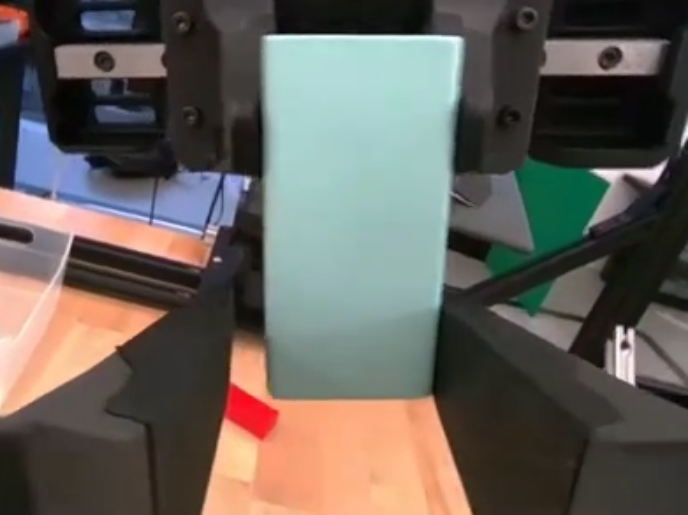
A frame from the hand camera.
**Question:** Which ways, and how much each, should the gripper shift so its fingertips land on the light cyan block near <352, 215>?
[a] 0.3 cm to the right, 2.1 cm down, 0.5 cm back [b] 0.3 cm to the right, 2.1 cm up, 0.5 cm back
**Answer:** b

